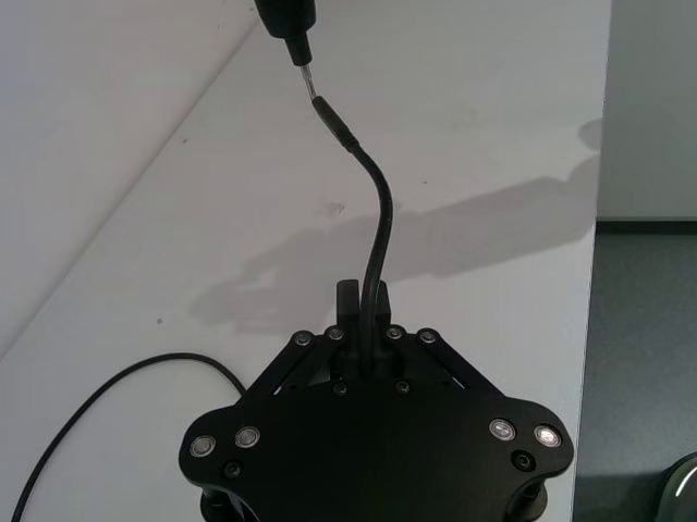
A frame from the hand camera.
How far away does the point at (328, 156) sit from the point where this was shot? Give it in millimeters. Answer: approx. 433 mm
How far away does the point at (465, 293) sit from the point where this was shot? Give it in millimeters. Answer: approx. 292 mm
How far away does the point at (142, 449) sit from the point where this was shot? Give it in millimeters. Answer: approx. 308 mm
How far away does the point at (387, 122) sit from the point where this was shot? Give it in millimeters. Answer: approx. 433 mm
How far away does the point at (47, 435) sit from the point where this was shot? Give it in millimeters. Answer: approx. 346 mm
